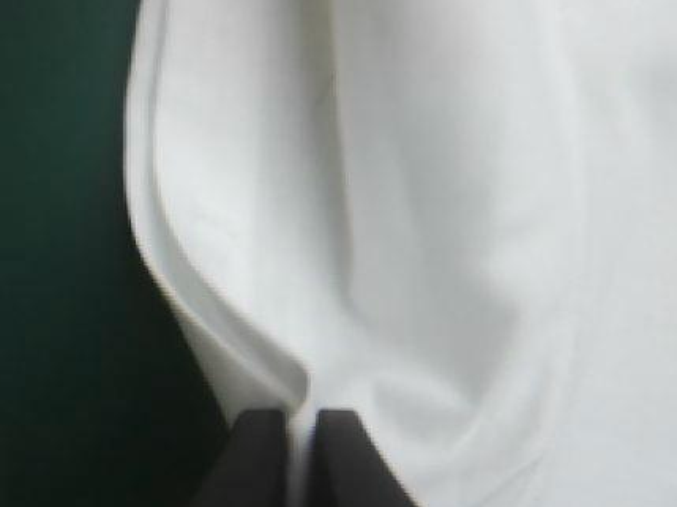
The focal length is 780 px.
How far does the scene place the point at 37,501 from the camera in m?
0.153

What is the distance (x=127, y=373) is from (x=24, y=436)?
0.076 feet

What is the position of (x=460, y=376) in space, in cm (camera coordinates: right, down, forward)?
(2.6, 2.6, 16.6)

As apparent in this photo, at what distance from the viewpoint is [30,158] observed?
15.5 centimetres

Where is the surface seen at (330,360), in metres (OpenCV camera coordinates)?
(-0.002, 0.022, 0.159)

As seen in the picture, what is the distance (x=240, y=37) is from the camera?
160 mm

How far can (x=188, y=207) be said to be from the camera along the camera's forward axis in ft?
0.501

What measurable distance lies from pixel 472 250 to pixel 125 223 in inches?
2.83

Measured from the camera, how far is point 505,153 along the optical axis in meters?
0.167

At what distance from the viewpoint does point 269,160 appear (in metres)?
0.160

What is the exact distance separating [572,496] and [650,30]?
10.5cm

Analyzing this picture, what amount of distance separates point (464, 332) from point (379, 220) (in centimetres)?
3.0

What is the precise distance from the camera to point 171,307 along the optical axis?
15.4cm

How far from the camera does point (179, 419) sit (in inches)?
6.28

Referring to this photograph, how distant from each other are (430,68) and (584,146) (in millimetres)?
41

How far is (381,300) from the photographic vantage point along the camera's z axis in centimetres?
16.3

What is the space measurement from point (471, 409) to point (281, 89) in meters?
0.078

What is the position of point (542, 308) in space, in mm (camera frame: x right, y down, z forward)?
(44, 12, 170)
